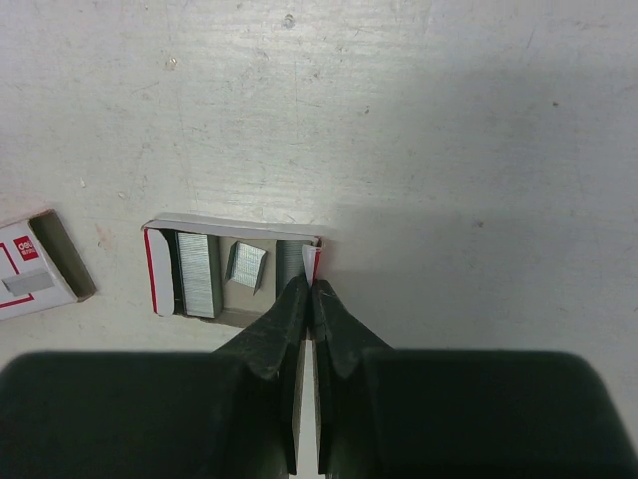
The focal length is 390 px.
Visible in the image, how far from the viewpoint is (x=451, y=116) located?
12.0cm

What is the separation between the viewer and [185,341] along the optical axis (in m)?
0.17

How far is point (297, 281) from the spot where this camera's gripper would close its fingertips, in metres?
0.01

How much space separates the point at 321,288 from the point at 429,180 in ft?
0.17

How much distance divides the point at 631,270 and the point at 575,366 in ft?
0.40

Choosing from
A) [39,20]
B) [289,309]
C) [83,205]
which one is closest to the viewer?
[289,309]

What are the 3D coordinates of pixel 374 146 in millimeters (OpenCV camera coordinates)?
(19, -30, 128)

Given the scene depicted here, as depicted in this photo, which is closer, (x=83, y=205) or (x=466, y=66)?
(x=466, y=66)

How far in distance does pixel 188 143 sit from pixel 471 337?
0.12 m

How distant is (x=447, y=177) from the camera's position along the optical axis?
0.416 feet

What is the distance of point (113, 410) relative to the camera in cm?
3.0

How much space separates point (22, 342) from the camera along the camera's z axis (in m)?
0.19

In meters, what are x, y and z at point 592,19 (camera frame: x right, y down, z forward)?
(0.075, -0.059, 0.105)

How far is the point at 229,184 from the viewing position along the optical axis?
143mm

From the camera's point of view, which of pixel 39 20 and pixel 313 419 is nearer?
pixel 39 20

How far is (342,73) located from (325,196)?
0.131ft

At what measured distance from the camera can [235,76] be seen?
0.13m

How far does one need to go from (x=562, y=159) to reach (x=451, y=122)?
0.116ft

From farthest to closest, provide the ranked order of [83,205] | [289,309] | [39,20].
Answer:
[83,205] > [39,20] > [289,309]

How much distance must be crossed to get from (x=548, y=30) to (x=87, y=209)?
17.2 cm

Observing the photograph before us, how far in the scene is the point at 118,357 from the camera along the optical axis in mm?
33

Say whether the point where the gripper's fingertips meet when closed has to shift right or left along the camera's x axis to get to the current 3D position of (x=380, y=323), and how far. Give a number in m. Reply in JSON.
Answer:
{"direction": "right", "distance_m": 0.027}

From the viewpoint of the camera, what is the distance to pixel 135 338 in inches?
7.00

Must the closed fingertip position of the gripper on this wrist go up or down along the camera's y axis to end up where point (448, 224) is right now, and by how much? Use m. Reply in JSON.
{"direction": "up", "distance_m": 0.023}

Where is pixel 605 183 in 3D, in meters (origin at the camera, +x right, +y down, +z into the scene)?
(0.088, -0.017, 0.118)

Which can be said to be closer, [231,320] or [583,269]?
[583,269]

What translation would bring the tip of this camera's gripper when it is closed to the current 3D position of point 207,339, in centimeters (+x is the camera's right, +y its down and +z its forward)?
(-4.4, 2.5, 2.0)
